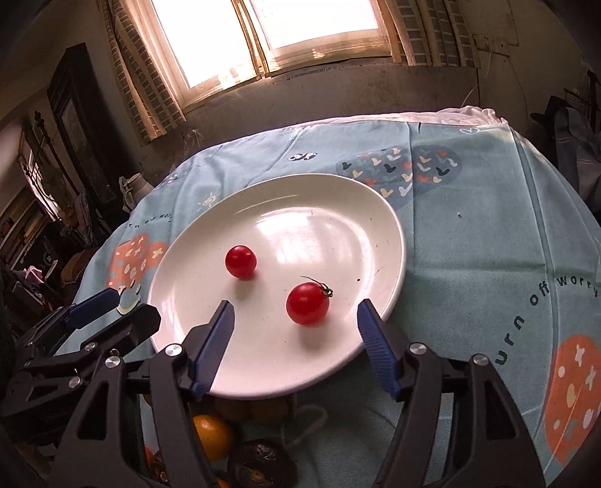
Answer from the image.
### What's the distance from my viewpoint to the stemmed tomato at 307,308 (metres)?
0.152 m.

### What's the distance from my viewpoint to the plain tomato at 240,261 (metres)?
0.207 m.

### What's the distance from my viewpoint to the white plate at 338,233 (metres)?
0.226 m.

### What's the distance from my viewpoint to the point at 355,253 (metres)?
0.203 m.

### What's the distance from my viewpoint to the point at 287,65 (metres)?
0.737 m.

